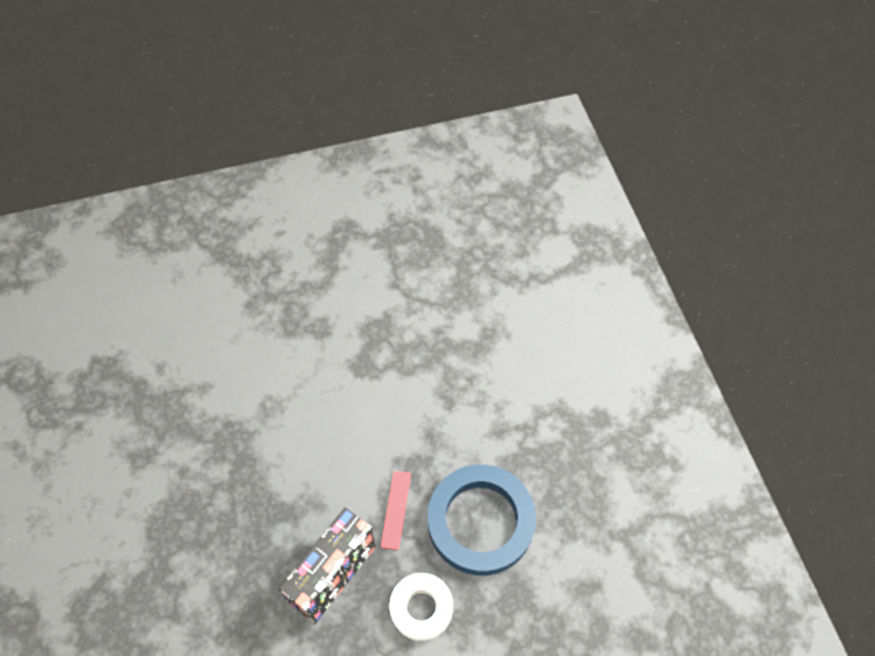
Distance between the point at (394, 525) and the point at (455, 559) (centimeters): 7.9
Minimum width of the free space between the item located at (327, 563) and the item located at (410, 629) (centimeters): 4.6
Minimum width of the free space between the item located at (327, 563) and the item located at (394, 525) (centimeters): 0.6
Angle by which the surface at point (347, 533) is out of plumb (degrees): 90
